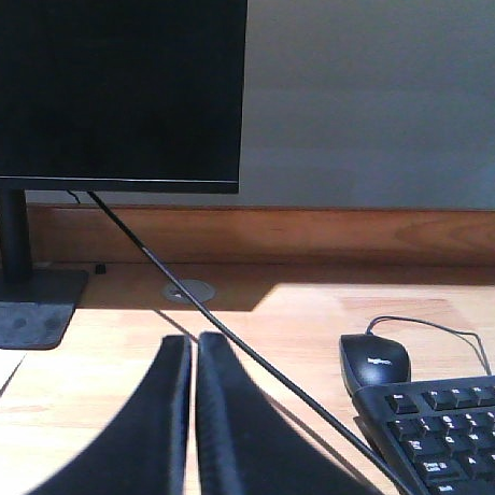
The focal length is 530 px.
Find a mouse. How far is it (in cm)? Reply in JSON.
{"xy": [372, 359], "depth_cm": 49.1}
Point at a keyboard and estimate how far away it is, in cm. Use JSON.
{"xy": [456, 437], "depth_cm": 38.9}
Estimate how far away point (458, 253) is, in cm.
76.1
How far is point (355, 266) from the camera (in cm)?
75.9
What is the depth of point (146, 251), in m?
0.58
